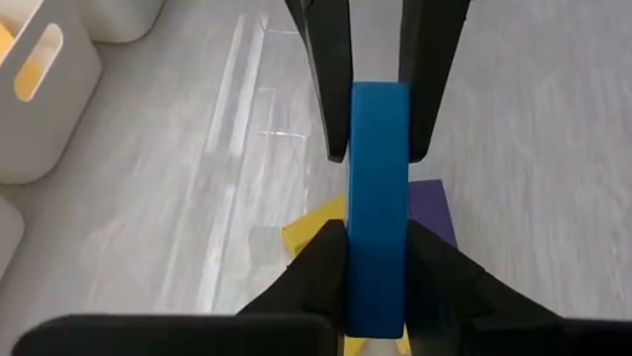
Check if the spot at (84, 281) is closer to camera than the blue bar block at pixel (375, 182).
No
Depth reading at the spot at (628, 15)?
About 357 mm
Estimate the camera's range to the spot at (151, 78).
About 316 mm
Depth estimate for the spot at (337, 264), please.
About 78 mm
